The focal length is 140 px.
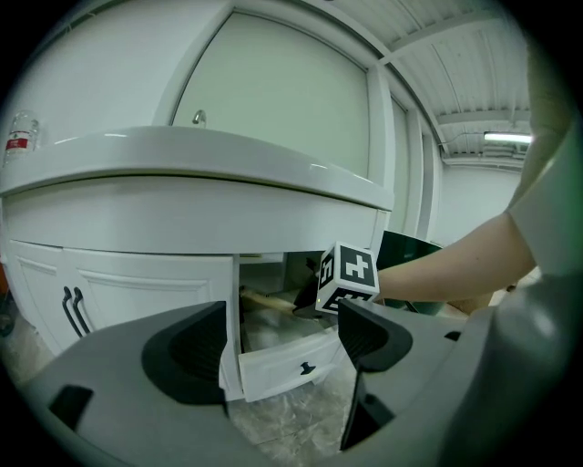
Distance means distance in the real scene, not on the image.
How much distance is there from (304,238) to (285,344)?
0.18m

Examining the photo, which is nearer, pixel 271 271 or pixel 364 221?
pixel 364 221

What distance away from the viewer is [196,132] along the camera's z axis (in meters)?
0.10

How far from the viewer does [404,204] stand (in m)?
1.49

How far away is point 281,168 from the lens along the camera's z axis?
155 mm

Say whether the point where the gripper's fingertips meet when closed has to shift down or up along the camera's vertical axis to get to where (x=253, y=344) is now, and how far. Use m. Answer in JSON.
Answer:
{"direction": "down", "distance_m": 0.220}

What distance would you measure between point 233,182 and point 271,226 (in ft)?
0.23

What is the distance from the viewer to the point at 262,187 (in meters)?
0.16

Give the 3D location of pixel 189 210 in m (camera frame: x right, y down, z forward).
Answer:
(-0.110, -0.026, 0.131)

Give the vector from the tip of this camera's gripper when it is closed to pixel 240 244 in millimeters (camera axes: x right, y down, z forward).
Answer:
(-70, -40, 57)

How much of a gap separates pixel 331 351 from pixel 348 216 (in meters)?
0.30

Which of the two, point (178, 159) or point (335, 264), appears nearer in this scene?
point (178, 159)

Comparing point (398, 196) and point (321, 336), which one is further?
point (398, 196)

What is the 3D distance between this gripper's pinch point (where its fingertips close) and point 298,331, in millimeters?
326

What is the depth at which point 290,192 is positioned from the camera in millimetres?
176

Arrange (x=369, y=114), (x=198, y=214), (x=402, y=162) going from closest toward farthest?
(x=198, y=214), (x=369, y=114), (x=402, y=162)

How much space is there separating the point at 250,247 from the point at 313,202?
0.11m

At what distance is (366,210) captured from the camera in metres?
0.25

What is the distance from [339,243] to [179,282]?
0.21m

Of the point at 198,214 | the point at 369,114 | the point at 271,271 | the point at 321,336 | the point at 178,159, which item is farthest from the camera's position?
the point at 369,114

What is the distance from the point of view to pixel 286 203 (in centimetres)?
17.8

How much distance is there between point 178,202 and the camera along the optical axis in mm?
124

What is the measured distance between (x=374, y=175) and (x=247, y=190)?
1327 millimetres

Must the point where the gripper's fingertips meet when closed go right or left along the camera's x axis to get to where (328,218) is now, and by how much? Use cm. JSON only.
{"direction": "right", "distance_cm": 5.3}

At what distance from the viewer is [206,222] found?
0.14m

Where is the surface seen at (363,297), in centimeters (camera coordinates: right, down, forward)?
(9.2, 7.9, 15.0)

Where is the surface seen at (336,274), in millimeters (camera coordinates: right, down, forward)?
(53, 46, 149)
